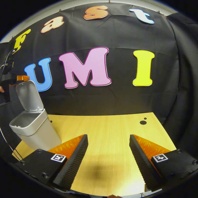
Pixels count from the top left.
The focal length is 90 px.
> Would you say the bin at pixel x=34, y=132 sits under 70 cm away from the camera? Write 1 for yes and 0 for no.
1
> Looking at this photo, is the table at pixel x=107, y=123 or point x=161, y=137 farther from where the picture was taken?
the table at pixel x=107, y=123
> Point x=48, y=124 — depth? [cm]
42 cm
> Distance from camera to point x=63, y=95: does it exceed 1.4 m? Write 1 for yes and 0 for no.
0
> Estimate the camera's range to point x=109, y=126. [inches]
25 in
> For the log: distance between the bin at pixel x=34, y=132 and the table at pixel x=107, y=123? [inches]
21 in
